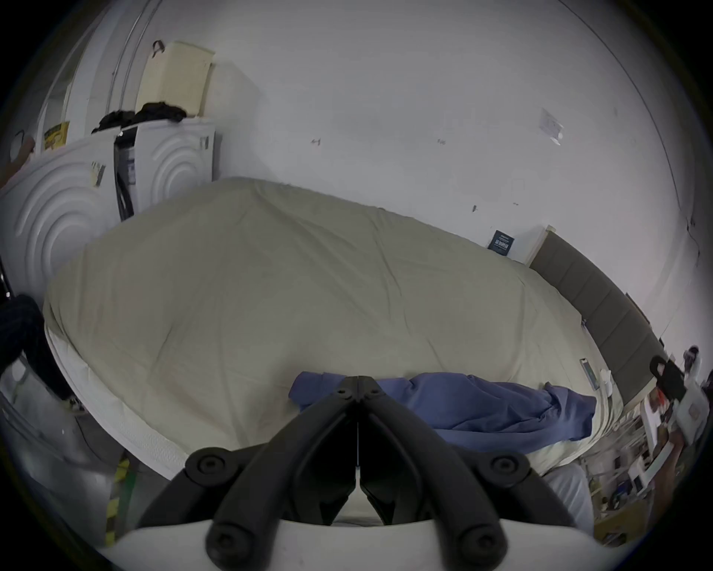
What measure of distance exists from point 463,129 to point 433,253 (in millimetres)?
789

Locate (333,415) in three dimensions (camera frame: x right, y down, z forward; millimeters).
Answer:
(-9, 50, 72)

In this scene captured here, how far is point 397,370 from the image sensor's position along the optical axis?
30.5 cm

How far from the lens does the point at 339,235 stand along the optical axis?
61.5cm

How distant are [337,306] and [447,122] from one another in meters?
1.130

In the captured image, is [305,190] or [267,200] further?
[305,190]

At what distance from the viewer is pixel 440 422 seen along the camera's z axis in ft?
0.762

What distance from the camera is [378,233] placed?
0.722 m

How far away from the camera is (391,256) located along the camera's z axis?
597 mm

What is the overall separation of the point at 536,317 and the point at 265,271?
2.827ft

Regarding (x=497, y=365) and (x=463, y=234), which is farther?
(x=463, y=234)

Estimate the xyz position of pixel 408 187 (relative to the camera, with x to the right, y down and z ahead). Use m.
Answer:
(0.286, -0.546, 1.063)

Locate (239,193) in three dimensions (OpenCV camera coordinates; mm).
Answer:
(-483, -384, 728)

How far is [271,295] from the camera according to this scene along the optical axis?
353 millimetres

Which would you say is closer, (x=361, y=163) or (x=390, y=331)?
(x=390, y=331)

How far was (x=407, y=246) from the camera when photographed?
705mm

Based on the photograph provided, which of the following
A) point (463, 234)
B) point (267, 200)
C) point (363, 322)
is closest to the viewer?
point (363, 322)

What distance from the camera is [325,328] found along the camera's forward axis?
0.333 m

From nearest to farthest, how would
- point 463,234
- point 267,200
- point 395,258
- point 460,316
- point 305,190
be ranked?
point 460,316
point 395,258
point 267,200
point 305,190
point 463,234

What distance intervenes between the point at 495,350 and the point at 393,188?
3.175 ft

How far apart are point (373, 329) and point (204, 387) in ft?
0.903

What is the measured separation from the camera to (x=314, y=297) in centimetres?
38.0

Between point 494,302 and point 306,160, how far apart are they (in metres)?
1.117
